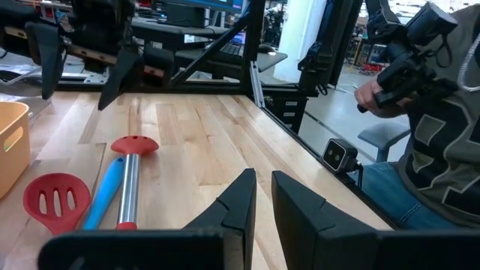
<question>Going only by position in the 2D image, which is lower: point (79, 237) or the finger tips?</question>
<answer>In the 2D image, point (79, 237) appears lower than the finger tips.</answer>
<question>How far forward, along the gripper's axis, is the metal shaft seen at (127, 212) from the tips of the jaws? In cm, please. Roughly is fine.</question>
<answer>Around 12 centimetres to go.</answer>
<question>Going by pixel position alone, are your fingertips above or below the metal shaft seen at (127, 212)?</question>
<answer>In the picture, the fingertips are above the metal shaft seen at (127, 212).</answer>
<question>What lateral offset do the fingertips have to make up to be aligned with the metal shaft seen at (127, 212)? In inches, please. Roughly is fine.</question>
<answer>Probably 5 inches to the left.</answer>
